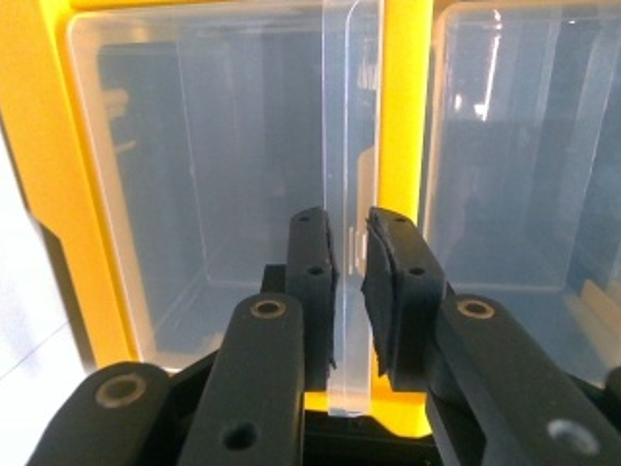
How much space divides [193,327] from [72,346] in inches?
1.71

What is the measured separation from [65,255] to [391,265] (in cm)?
12.0

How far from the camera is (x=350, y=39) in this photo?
0.084 meters

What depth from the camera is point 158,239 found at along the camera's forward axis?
0.158 meters

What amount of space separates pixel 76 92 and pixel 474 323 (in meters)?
0.117

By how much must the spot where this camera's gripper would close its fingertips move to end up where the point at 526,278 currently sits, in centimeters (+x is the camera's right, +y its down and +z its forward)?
(8.8, 1.4, 7.6)

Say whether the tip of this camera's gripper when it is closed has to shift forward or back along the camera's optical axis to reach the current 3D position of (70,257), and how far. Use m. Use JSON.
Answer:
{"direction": "forward", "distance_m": 0.023}

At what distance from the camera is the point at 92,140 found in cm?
12.3

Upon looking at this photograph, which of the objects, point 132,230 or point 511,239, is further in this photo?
point 511,239

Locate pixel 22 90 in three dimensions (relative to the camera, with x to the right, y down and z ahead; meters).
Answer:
(-0.078, -0.039, 0.115)

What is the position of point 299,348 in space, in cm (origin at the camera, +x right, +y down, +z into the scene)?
(-0.2, 1.8, 6.4)

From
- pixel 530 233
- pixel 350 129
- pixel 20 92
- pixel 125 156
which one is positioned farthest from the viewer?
pixel 530 233

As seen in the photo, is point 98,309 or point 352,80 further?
point 98,309

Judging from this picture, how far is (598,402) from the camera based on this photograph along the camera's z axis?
0.061 m

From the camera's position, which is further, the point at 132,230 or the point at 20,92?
the point at 132,230

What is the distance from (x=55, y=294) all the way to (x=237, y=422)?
12.4 cm

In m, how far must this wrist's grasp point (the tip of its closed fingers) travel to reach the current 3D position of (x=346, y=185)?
0.026

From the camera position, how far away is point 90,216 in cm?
12.8

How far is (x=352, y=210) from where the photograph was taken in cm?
9.5

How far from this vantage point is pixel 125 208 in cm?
14.0

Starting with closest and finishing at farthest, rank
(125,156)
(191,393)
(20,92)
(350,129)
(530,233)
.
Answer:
(191,393)
(350,129)
(20,92)
(125,156)
(530,233)

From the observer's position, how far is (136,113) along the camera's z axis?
0.141 meters

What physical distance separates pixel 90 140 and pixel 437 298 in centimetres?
10.6

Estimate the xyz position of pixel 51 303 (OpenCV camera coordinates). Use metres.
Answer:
(-0.088, 0.024, 0.144)

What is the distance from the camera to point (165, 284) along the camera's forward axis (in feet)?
0.539

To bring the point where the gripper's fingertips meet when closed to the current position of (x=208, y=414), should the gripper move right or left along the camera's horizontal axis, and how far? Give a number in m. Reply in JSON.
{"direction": "left", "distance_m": 0.022}

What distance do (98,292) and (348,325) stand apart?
0.089m
